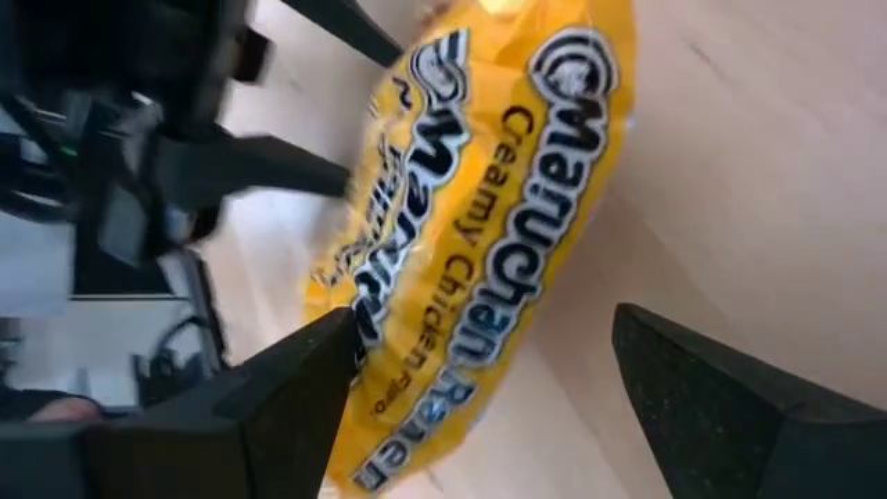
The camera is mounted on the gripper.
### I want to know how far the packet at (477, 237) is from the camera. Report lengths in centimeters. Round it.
9 cm

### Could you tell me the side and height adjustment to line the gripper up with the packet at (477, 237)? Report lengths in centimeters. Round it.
Left: 0 cm; up: 3 cm

